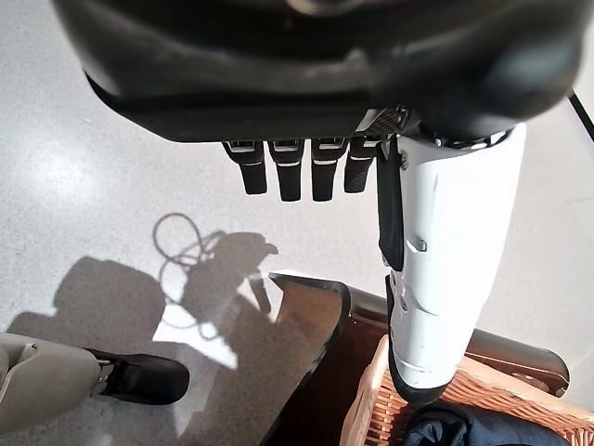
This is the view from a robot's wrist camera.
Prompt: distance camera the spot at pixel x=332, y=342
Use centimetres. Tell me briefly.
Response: The camera is separated from the spot at pixel x=332, y=342 by 22.1 centimetres.

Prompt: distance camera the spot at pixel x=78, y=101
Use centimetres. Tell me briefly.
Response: The camera is separated from the spot at pixel x=78, y=101 by 51.6 centimetres.

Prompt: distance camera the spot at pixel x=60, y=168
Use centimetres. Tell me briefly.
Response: The camera is separated from the spot at pixel x=60, y=168 by 47.7 centimetres.

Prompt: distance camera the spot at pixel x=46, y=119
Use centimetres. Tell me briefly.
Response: The camera is separated from the spot at pixel x=46, y=119 by 49.1 centimetres.

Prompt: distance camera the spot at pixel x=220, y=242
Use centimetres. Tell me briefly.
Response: The camera is separated from the spot at pixel x=220, y=242 by 52.8 centimetres.

